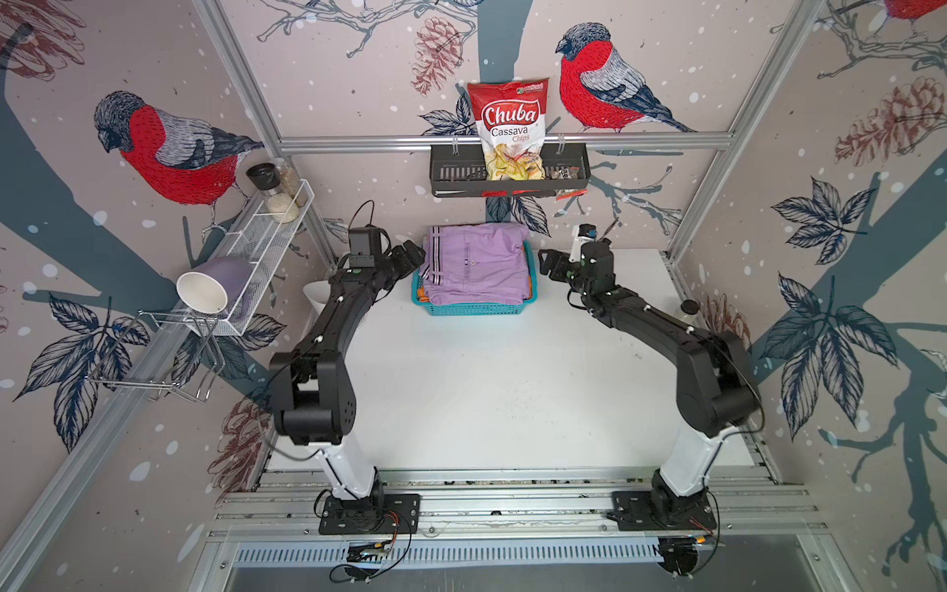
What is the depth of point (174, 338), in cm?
61.5
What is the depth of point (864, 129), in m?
0.636
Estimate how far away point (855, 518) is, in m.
0.676
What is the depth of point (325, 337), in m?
0.525
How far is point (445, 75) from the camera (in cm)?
85.9
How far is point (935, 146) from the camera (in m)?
0.537
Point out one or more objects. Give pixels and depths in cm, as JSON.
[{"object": "purple white cup", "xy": [214, 286], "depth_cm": 61.7}, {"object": "glass jar on shelf", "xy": [288, 177], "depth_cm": 86.5}, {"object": "wire cup holder rack", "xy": [162, 354], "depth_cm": 59.2}, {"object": "black lid jar on shelf", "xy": [267, 176], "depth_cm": 79.2}, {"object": "Chuba cassava chips bag", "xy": [509, 113], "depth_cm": 81.5}]
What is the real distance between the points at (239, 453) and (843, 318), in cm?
129.5
